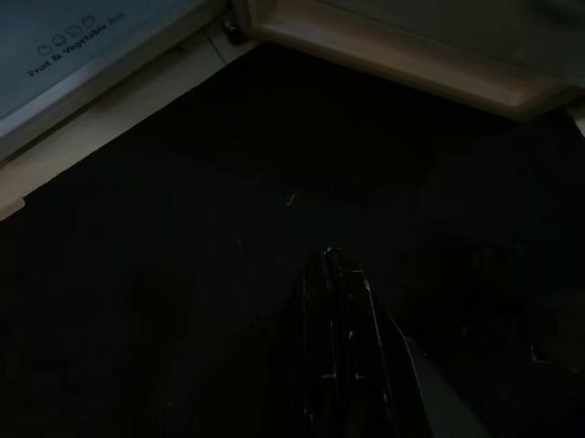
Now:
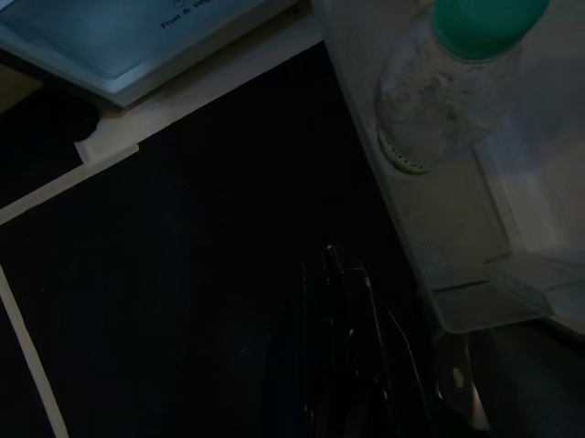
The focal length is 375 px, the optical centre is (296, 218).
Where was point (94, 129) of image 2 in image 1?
out of view
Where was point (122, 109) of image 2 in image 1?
[1, 162]
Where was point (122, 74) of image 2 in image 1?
out of view
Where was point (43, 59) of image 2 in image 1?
out of view
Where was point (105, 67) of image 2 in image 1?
out of view
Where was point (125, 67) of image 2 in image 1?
out of view
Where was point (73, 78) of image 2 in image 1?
out of view
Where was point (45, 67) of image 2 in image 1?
out of view
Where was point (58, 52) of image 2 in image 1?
out of view
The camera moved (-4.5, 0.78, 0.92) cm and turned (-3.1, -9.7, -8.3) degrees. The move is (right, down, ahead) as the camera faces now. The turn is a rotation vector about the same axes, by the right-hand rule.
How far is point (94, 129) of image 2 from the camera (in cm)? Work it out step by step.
In image 1: out of view, so can't triangulate
Estimated depth ≈ 67.6 cm
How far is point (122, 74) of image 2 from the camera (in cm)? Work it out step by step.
In image 1: out of view, so can't triangulate
Estimated depth ≈ 61.0 cm
